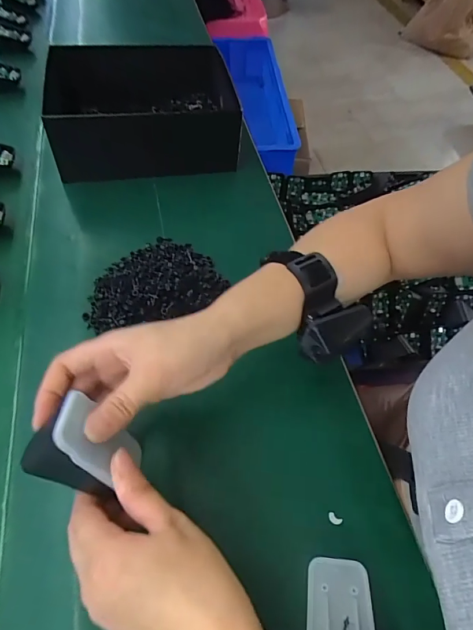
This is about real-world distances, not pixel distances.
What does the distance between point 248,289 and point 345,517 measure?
0.211 metres

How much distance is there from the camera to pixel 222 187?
0.544 m

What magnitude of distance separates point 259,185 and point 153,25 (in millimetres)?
451

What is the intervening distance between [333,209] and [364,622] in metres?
0.616

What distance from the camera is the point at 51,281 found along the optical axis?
1.357ft

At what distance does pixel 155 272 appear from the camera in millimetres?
408

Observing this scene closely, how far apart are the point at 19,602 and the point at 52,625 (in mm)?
31

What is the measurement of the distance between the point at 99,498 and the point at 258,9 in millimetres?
1632

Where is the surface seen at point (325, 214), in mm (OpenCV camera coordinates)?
(162, -184, 722)

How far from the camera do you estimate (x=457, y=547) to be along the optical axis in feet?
0.639

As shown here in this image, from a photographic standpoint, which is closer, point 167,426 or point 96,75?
point 167,426

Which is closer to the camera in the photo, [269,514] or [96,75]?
[269,514]

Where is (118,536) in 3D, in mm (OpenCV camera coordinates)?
(-64, 120, 215)

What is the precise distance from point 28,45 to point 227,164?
1.448 feet

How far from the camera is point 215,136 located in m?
0.482

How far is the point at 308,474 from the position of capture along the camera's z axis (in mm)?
356

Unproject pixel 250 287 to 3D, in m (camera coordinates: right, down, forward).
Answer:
(0.011, -0.022, 0.310)

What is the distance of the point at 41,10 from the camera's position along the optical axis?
0.749 m

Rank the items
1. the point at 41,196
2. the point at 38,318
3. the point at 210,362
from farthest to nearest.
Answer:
the point at 41,196, the point at 38,318, the point at 210,362

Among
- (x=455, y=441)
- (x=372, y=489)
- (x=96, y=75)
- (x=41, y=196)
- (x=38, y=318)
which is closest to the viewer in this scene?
(x=455, y=441)

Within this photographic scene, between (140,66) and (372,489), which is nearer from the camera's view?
(372,489)

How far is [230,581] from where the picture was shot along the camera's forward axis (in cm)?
21.0

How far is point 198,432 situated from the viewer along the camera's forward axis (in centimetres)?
36.9
